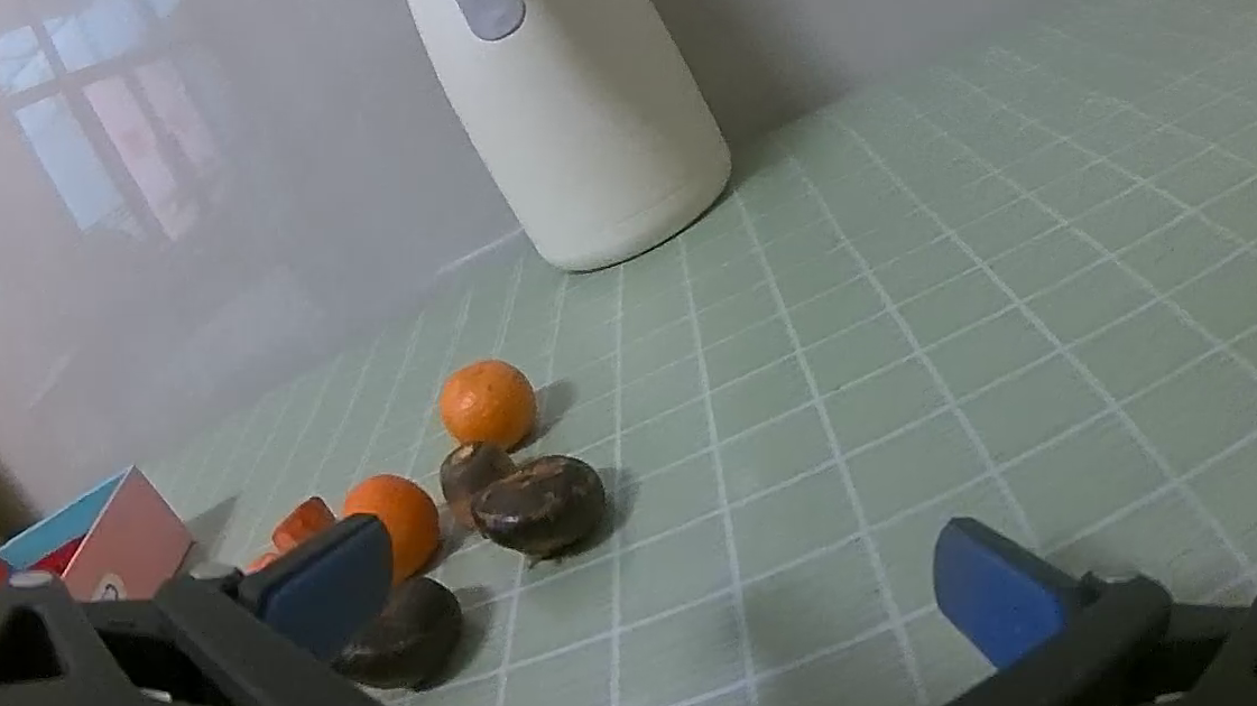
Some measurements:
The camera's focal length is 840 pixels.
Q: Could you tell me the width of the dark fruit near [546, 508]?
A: About 3.9 centimeters.
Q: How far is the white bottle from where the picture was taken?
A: About 40.4 centimeters.
